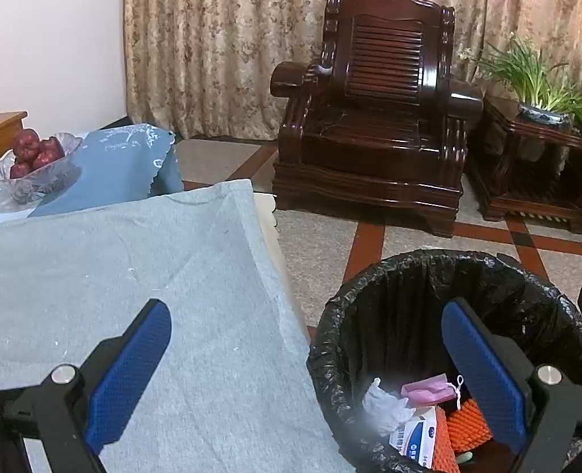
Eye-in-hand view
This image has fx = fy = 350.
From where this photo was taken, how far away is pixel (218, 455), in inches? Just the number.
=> 10.2
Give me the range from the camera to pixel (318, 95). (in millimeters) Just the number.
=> 1523
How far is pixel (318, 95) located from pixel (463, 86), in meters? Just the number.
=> 0.672
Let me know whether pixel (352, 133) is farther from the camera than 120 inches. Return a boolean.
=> False
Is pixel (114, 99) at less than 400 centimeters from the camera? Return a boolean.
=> True
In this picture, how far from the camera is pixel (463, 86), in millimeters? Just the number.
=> 1112
